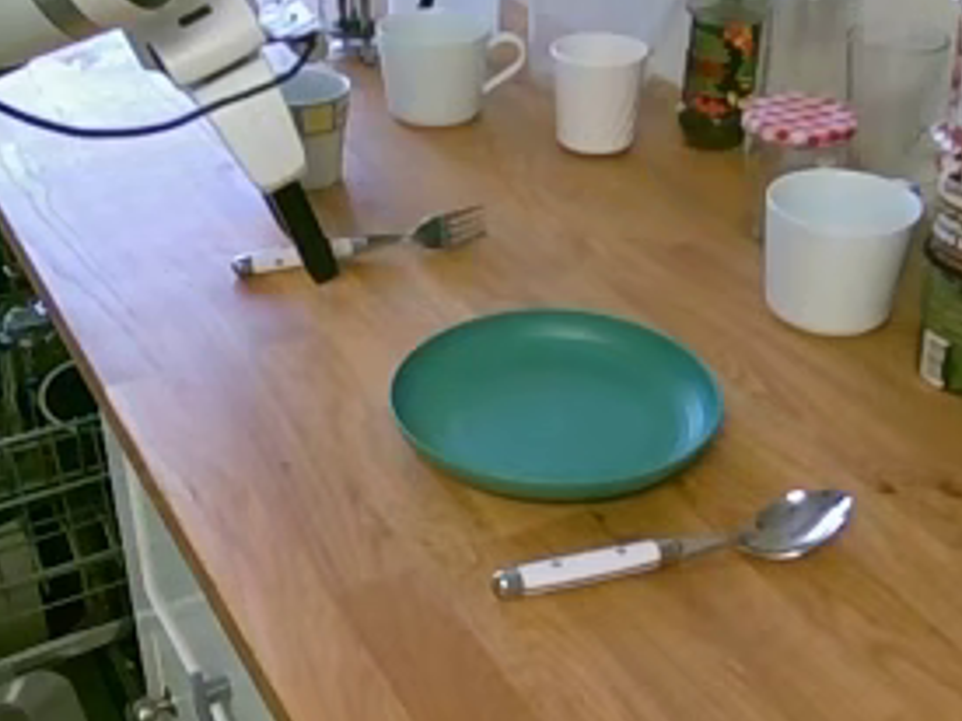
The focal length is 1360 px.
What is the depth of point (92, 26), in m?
0.757
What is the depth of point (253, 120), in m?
0.826
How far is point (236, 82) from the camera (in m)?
0.820
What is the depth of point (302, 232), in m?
0.916
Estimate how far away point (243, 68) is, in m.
0.824
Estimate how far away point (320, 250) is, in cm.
93.1
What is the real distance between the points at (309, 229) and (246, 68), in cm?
13.0
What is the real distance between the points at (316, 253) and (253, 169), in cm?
10.7
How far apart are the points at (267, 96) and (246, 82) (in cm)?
1.5
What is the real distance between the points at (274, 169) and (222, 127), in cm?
4.1
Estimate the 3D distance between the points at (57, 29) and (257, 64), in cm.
12.1
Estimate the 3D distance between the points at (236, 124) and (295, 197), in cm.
8.6
